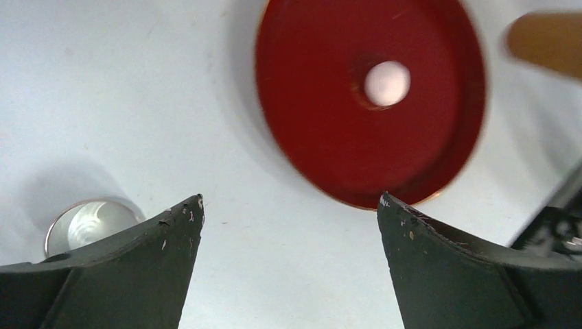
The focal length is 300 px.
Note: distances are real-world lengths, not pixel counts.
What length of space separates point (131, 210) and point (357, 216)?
237mm

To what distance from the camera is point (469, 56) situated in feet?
1.241

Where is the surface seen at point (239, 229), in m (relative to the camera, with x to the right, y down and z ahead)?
(-0.054, 0.067, 0.302)

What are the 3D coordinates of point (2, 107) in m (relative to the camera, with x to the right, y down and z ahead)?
(-0.240, -0.047, 0.242)

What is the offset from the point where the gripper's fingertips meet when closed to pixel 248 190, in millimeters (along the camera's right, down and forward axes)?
(-45, 8, 155)

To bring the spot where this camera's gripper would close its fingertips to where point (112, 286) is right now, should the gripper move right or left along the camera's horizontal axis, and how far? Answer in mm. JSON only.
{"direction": "left", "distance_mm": 44}

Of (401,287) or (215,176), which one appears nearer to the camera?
(401,287)

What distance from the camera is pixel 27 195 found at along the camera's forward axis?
0.247 m

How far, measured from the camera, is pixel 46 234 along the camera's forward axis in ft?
0.822

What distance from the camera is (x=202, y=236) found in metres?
0.291

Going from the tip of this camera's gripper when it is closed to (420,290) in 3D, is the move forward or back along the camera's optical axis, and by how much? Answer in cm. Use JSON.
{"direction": "back", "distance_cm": 5.0}

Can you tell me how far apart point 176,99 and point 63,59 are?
9.6cm

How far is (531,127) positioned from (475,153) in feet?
0.377

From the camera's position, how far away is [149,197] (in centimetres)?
27.5

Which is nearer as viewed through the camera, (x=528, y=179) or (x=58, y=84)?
(x=58, y=84)

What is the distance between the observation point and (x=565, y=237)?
17.09 inches

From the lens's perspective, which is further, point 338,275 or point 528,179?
point 528,179

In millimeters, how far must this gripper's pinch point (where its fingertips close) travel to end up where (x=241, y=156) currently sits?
163

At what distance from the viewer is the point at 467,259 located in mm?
72

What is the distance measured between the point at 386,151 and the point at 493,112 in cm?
18.7

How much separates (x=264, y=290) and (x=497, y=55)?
0.440m

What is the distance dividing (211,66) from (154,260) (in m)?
0.238

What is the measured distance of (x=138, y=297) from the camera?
8.6 cm

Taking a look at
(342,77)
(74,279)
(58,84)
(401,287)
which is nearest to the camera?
(74,279)

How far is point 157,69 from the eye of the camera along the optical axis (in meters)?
0.277

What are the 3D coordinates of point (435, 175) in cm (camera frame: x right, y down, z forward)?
(18.0, 1.3, 37.1)

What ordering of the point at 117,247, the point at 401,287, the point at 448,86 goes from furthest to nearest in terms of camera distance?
the point at 448,86
the point at 401,287
the point at 117,247
